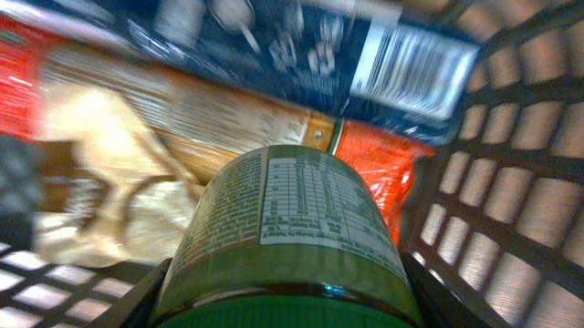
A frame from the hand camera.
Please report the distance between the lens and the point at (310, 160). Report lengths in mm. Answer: Around 85 millimetres.
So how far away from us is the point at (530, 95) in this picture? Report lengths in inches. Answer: Around 5.1 inches.
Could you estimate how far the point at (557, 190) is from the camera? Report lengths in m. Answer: Around 0.112 metres.
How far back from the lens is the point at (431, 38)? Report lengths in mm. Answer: Around 127 millimetres.
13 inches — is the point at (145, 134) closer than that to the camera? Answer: Yes.
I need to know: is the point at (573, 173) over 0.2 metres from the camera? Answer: No.
